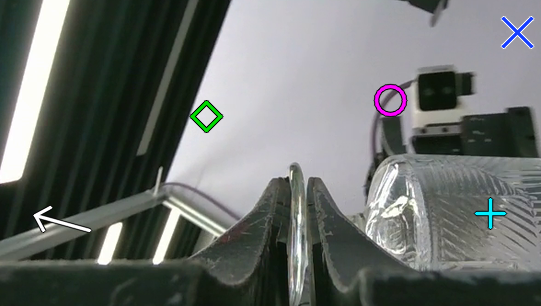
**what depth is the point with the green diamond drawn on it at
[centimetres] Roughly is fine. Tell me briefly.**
101 centimetres.

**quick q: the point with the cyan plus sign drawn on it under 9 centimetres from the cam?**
No

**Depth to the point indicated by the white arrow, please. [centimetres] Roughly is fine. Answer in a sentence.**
That's 227 centimetres.

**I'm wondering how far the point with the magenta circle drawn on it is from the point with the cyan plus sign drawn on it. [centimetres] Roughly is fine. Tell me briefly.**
Roughly 72 centimetres.

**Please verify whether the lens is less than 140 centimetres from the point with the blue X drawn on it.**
Yes

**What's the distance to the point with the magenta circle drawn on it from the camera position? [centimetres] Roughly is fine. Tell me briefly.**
About 81 centimetres from the camera.

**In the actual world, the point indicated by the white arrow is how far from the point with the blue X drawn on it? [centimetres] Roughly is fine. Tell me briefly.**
About 240 centimetres.

